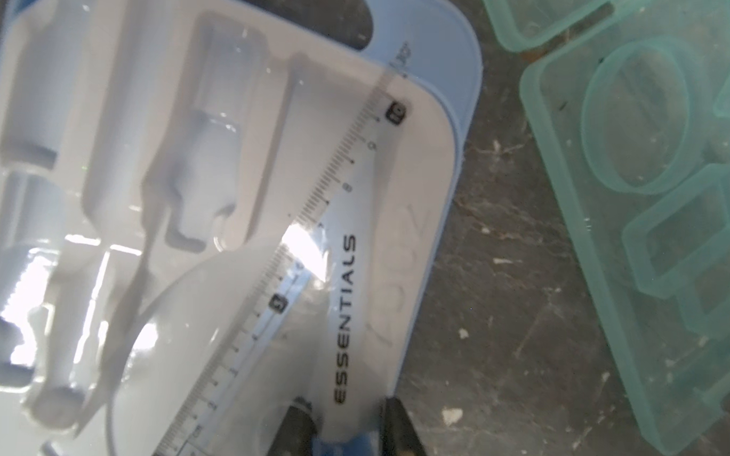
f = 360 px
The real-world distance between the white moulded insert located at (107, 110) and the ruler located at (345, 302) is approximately 6.2cm.
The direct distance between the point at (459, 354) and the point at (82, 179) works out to 11.4cm.
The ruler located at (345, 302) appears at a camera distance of 8.5cm.
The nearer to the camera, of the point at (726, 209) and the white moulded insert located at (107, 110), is the white moulded insert located at (107, 110).
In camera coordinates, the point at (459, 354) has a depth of 12.3cm.
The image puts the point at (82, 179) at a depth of 6.9cm.
